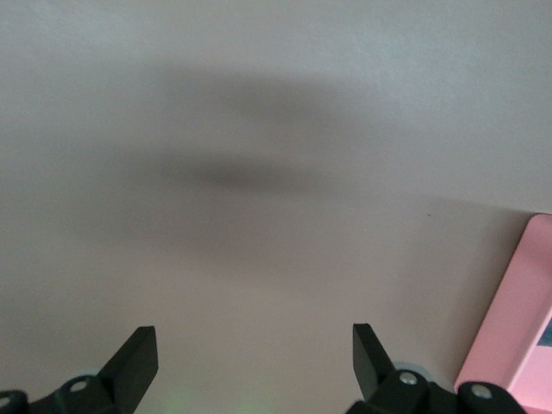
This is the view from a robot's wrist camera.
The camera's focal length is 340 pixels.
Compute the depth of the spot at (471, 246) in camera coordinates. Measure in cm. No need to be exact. 42 centimetres from the camera.
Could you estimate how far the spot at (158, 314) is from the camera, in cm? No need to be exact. 54 centimetres or so.
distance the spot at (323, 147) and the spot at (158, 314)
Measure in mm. About 374 millimetres apart.
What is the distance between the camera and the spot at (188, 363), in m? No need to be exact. It's 0.57 metres away.
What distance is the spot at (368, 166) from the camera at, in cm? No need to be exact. Estimated at 41 centimetres.
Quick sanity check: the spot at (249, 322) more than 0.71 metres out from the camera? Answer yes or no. No.
